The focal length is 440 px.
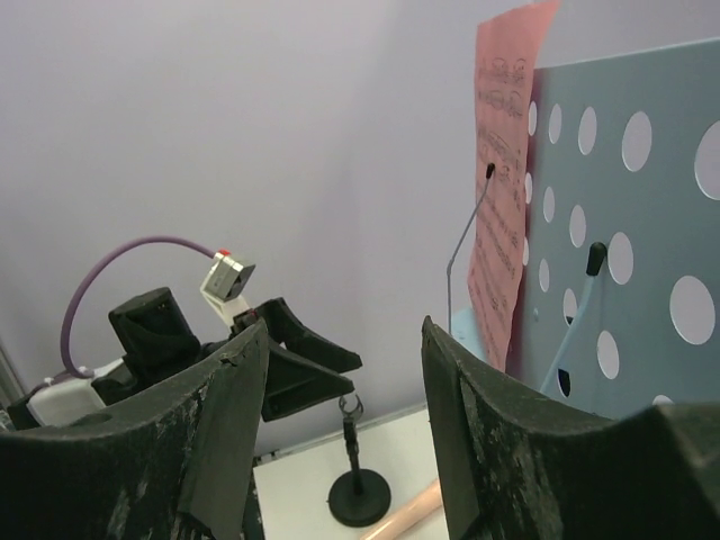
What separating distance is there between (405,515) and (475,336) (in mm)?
431

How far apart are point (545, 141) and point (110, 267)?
73.8 cm

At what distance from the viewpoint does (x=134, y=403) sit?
8.3cm

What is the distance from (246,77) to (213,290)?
43.4cm

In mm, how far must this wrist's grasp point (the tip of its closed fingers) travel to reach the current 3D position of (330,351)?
352

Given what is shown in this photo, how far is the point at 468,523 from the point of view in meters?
0.084

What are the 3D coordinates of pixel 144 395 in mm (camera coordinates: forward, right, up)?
(85, -42, -24)

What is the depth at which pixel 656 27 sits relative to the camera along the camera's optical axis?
812 mm

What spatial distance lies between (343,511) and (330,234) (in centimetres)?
49.9

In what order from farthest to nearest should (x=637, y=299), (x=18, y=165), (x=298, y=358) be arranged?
(x=18, y=165) > (x=298, y=358) > (x=637, y=299)

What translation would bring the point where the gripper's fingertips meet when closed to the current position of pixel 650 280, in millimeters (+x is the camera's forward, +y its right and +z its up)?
(1, 105, 17)

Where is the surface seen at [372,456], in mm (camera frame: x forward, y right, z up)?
(898, 20, -375)

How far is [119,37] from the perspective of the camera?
2.089ft

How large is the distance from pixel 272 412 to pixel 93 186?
0.517 m

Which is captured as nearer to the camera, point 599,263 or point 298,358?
point 599,263

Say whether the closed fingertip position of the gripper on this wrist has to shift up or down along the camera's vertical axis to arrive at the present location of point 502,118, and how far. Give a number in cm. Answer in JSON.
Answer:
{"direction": "up", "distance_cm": 13.6}

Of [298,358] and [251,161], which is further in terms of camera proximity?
[251,161]

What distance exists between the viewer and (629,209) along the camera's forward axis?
0.162m

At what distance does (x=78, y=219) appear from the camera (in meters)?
0.703

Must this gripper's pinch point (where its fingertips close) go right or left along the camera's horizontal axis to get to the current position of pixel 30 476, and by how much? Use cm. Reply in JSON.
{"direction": "left", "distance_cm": 2.9}

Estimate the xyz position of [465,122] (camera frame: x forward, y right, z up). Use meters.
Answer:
(0.855, 0.198, 0.292)

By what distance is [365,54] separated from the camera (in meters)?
0.748

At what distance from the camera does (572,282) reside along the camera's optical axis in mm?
213

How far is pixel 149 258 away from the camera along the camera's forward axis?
2.512 ft

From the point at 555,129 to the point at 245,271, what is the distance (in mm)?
311

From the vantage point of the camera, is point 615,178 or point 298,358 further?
point 298,358

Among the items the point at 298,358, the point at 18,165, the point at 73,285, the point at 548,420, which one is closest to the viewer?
the point at 548,420
